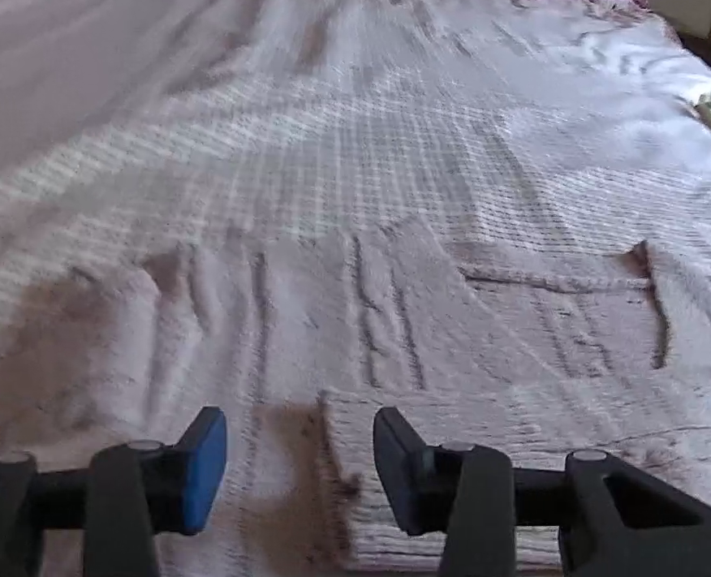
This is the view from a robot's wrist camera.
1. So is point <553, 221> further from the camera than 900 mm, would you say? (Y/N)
N
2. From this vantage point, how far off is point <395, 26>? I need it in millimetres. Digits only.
835
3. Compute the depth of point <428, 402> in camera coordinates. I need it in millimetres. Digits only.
236
